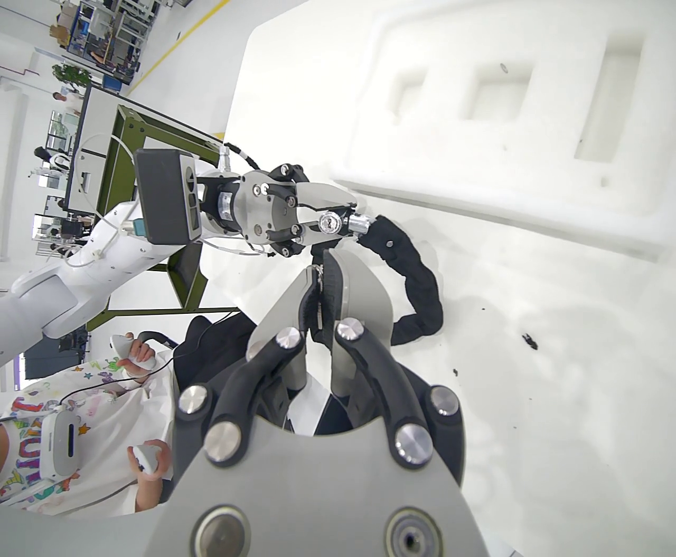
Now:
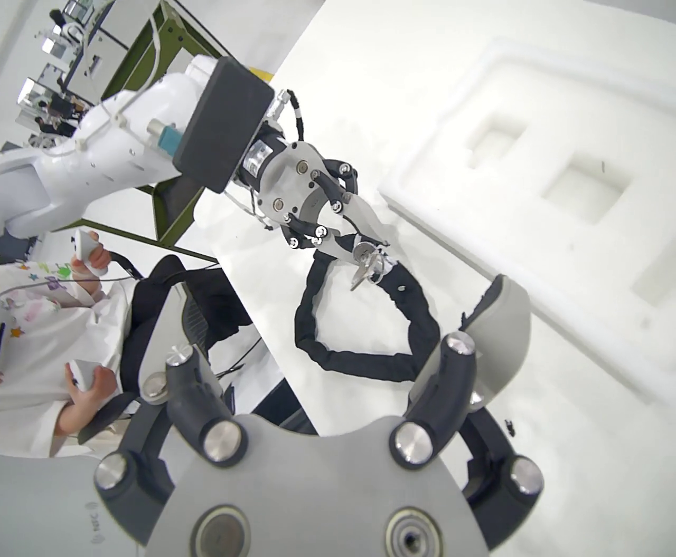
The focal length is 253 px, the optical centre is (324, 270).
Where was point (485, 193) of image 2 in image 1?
[416, 140]
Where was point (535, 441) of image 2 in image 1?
[560, 343]
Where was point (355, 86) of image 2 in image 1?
[290, 107]
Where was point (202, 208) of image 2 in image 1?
[205, 265]
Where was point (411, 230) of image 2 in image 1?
[375, 202]
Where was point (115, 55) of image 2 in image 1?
[98, 165]
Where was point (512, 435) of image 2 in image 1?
[535, 349]
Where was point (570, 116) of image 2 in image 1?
[459, 42]
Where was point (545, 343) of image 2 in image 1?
[528, 246]
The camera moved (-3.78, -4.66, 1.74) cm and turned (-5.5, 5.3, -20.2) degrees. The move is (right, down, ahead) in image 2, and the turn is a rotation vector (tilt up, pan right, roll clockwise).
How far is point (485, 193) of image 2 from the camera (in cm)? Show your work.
Same point in image 1: (416, 140)
Lens distortion: too large to triangulate
Estimated depth ≈ 23.1 cm
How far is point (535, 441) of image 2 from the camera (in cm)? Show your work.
Same point in image 1: (560, 343)
Lens distortion: too large to triangulate
Estimated depth ≈ 20.3 cm
